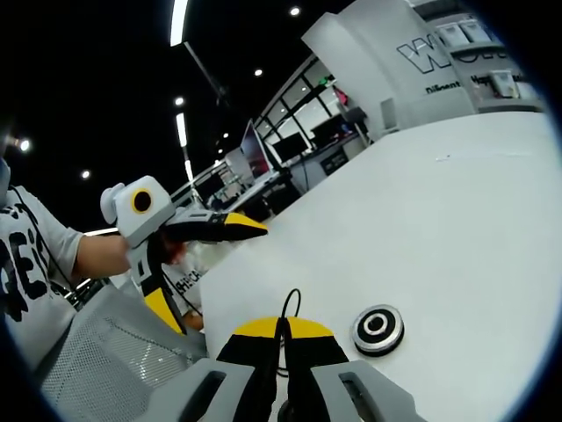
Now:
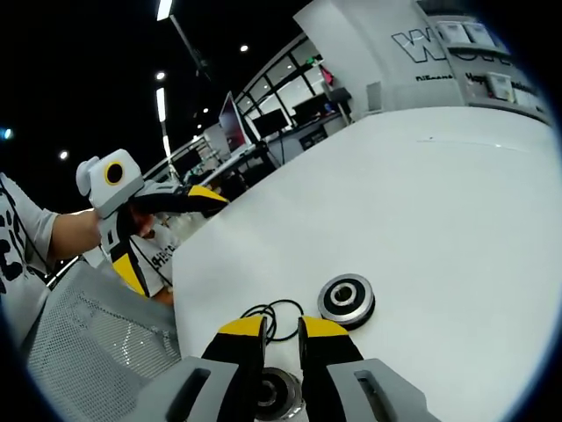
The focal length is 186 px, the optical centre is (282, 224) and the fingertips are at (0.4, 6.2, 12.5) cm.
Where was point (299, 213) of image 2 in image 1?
[327, 242]
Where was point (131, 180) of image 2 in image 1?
[160, 208]
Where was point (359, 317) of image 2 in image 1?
[390, 344]
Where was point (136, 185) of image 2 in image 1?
[166, 214]
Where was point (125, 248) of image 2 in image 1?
[157, 281]
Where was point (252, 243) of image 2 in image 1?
[283, 272]
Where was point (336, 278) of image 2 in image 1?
[369, 309]
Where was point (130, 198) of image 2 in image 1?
[160, 226]
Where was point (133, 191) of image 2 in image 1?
[163, 219]
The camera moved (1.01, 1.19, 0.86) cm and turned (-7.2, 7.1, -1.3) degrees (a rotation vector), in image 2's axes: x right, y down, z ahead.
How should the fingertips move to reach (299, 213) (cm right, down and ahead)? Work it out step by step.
Same point in image 1: (327, 242)
Lens distortion: small
Corrected for the turn = (327, 242) rotated by (7.2, -7.1, 1.3) degrees = (303, 219)
Parallax in y = 219 - 213 = 6 px, too small to triangulate
Depth by eye ≈ 29.8 cm
Right of the camera = (x - centre x) × depth / focal length = (299 - 282) × 29.8 / 186 = 2.7 cm
Down from the camera = (y - centre y) × depth / focal length = (213 - 224) × 29.8 / 186 = -1.8 cm
From the fingertips = (right, down, depth) - fingertips = (2.7, -1.8, 29.8) - (0.4, 6.2, 12.5) = (2.3, -8.0, 17.3) cm
Would the fingertips close on that exact spot? no
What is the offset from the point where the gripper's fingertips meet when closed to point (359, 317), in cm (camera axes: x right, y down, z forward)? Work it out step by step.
Same point in image 1: (390, 344)
Lens distortion: too large to triangulate
Depth by eye ≈ 10.4 cm
Right of the camera ≈ 5.1 cm
Down from the camera ≈ 6.1 cm
From the fingertips = (right, down, depth) - fingertips = (5.1, 6.1, 10.4) - (0.4, 6.2, 12.5) = (4.7, -0.1, -2.1) cm
Would the fingertips close on that exact spot? maybe
